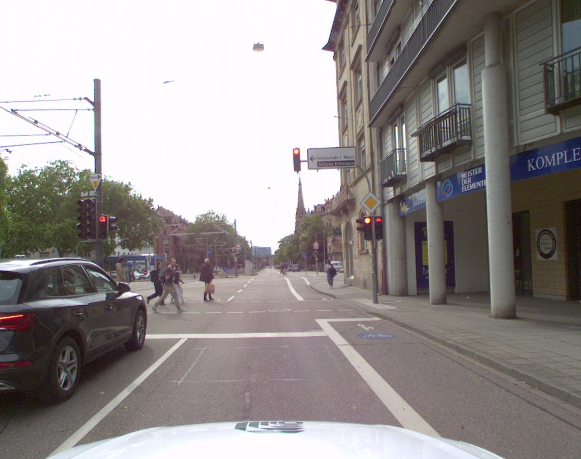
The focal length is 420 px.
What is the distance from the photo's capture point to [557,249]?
44.1ft

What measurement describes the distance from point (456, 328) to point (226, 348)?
4564 mm

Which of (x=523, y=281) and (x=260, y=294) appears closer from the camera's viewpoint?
(x=523, y=281)

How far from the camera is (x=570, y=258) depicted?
13153 millimetres

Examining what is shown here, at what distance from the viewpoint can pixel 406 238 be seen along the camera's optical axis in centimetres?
1749

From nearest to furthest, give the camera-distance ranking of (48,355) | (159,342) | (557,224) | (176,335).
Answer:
(48,355) < (159,342) < (176,335) < (557,224)

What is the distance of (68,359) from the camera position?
4564 millimetres

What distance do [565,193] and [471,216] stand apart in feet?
15.0

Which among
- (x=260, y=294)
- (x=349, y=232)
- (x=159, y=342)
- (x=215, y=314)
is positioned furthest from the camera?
(x=349, y=232)

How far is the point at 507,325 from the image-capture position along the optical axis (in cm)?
857

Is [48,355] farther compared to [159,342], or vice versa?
[159,342]

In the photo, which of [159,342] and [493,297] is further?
[493,297]

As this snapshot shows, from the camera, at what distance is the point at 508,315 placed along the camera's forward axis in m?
9.70

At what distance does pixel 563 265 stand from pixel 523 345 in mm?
7980

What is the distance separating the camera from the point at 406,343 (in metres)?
7.48

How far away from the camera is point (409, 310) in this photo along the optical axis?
38.7 feet

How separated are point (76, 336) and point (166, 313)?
26.3 ft

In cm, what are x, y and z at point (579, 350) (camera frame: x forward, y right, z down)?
(623, 415, 174)

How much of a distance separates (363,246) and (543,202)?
907 cm

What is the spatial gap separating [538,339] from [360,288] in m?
14.8

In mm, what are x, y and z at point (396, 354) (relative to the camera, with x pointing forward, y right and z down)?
(6655, 1665, 1989)

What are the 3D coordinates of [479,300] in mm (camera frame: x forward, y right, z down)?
(13993, 6110, 2339)

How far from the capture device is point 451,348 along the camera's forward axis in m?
7.07
